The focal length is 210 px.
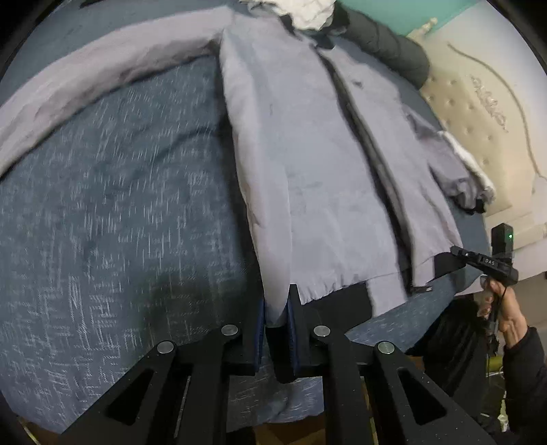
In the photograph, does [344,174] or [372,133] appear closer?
[344,174]

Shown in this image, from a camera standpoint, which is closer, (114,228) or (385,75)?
(114,228)

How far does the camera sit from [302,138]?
21.7 cm

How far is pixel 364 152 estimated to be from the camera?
0.264 meters

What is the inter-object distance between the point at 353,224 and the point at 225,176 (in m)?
0.132

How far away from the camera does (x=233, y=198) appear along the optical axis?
159 millimetres

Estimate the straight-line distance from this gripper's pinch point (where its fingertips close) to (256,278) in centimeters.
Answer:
2.1

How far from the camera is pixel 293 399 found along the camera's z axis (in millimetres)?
131

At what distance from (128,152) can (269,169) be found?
0.117m

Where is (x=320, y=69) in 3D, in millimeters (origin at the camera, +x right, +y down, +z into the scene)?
(86, -297, 295)

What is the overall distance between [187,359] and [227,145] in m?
0.165

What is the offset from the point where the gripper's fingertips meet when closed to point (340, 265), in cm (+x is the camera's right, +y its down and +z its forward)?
(6.0, -0.5, 5.0)

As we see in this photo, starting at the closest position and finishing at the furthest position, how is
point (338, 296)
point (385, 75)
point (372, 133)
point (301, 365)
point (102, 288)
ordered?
point (301, 365) → point (102, 288) → point (338, 296) → point (372, 133) → point (385, 75)

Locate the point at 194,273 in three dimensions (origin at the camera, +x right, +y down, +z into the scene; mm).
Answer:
(-52, 27, 132)

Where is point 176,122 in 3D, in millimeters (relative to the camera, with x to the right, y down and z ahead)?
(-88, -101, 161)

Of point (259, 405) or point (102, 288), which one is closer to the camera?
point (102, 288)

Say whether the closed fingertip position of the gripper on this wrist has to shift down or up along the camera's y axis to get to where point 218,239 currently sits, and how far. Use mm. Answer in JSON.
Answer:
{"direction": "up", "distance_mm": 30}

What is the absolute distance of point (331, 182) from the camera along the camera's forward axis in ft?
0.700

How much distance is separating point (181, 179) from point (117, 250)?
71 millimetres

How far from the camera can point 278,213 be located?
0.430 feet

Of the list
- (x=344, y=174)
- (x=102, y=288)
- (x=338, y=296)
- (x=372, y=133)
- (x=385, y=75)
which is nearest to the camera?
(x=102, y=288)

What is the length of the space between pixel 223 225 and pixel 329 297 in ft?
0.338

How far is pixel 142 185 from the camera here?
13.3cm

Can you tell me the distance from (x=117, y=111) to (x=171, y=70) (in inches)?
3.52

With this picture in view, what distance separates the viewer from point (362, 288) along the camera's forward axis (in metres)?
0.186

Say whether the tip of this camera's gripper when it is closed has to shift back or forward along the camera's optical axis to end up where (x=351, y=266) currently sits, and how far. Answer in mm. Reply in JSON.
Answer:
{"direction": "forward", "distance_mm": 55}

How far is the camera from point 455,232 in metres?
0.277
